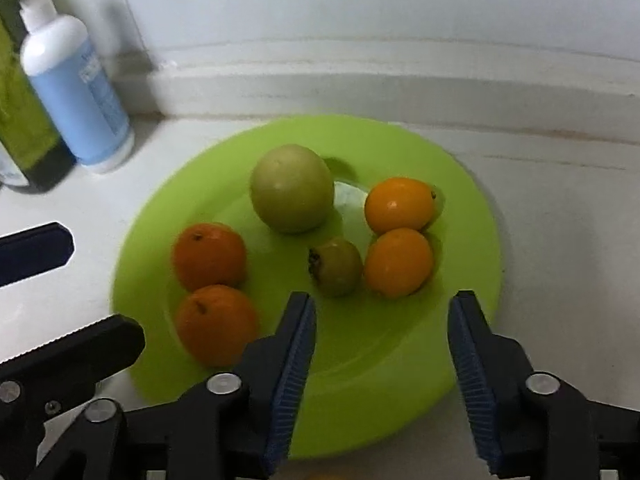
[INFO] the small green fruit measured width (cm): 2.7
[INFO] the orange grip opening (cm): 3.5
